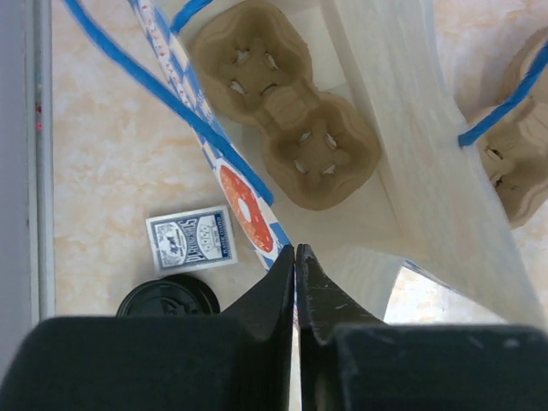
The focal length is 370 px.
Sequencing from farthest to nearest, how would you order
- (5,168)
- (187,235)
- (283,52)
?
(5,168) > (187,235) > (283,52)

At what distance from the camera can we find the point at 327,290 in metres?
0.096

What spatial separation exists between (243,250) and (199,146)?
12.7 centimetres

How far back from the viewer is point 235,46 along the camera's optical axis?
0.382 m

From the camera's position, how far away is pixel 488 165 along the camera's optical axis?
14.77 inches

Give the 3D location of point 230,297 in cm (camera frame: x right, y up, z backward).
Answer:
(-4.9, -10.6, -42.9)

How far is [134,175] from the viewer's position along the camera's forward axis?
42.5cm

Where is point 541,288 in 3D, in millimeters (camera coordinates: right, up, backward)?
(314, -97, -412)

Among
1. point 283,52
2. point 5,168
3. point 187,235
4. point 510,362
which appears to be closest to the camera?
point 510,362

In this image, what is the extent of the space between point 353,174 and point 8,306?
0.431m

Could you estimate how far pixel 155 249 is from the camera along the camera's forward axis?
41.1 cm

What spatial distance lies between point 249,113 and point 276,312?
0.318 metres

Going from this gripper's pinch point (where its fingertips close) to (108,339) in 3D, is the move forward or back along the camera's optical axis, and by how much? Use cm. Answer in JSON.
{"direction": "back", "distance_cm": 11.5}

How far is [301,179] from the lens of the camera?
38.1 cm

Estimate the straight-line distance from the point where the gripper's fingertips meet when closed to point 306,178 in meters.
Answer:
0.242

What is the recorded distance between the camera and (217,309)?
0.405m

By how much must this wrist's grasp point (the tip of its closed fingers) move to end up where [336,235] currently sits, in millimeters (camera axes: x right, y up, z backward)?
(62, -14, -264)

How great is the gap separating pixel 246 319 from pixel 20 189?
0.494 meters

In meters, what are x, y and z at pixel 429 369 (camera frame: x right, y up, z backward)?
(0.013, -0.014, -0.030)

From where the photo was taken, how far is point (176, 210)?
0.425 m

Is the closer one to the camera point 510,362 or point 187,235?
point 510,362

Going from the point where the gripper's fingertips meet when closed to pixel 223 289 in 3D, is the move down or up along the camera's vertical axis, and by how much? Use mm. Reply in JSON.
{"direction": "down", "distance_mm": 77}

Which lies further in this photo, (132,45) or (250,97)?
(132,45)

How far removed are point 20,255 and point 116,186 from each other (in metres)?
0.164

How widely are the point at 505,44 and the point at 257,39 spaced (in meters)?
0.277

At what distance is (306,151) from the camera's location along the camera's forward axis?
0.384 meters

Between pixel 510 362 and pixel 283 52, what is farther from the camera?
pixel 283 52
